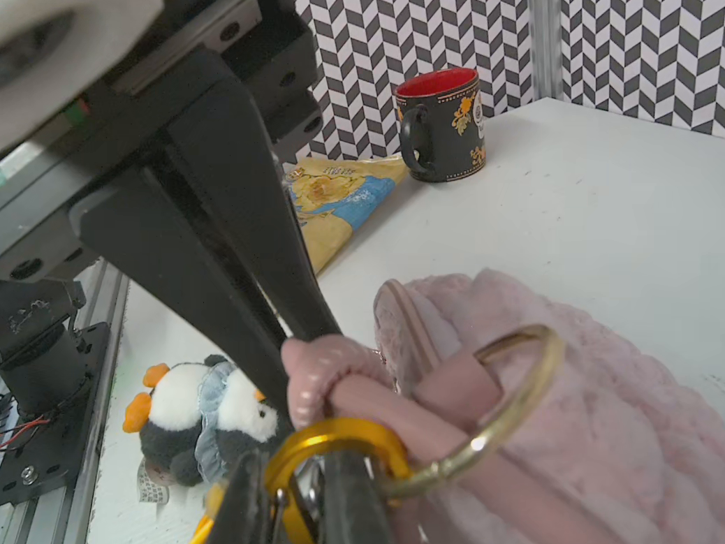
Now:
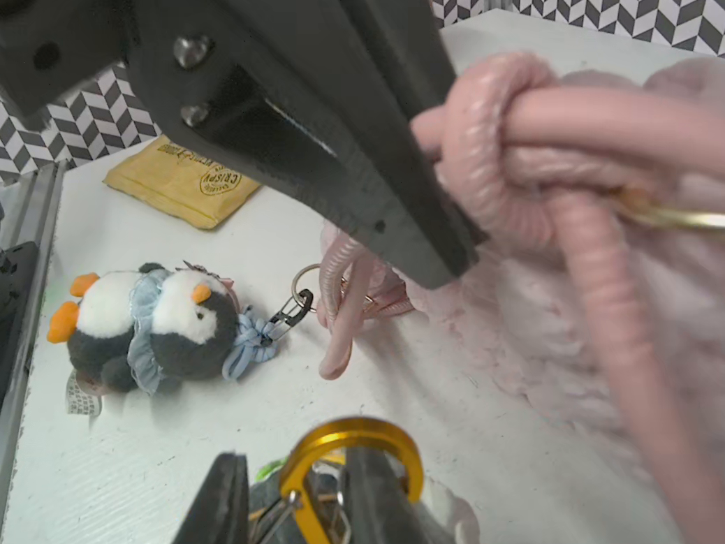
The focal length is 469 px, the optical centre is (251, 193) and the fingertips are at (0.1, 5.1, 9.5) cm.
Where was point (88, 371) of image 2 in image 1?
[157, 461]
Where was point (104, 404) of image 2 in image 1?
[170, 494]
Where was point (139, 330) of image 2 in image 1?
[206, 425]
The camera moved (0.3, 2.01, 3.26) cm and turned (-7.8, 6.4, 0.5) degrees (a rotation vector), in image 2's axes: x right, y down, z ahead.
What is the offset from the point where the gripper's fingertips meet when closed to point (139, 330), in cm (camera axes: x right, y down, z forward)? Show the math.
In image 1: (206, 425)
Lens distortion: small, but non-square pixels can throw off triangulation
Depth ~ 27.0 cm
Right of the camera ~ -6.5 cm
Down from the camera ~ 7.4 cm
Offset = (right, down, depth) - fingertips = (-6.5, 7.4, 27.0) - (0.1, 5.1, 9.5) = (-6.6, 2.3, 17.5) cm
Is that point where the fingertips would close? no
